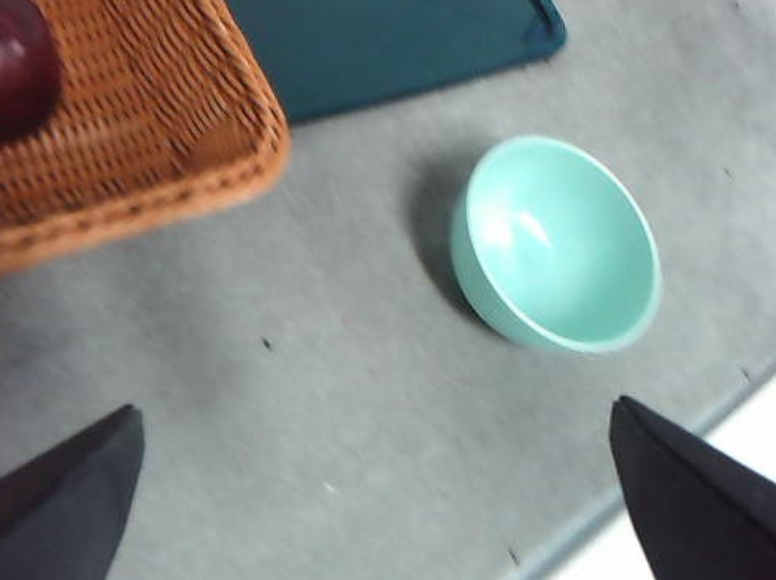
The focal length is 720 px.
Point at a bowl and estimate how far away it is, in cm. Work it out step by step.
Location: (556, 263)
Endpoints: (451, 228), (657, 258)
Span in pixels = √((657 − 451)² + (258 − 228)²) = 208 px
Actual span ≈ 11.9 cm
Depth = focal length × actual span / span in pixels = 720 × 11.9 / 208 = 41.2 cm
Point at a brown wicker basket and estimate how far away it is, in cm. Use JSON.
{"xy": [165, 132], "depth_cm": 35.7}
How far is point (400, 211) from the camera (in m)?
0.412
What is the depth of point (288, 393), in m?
0.342
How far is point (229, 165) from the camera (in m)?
0.306
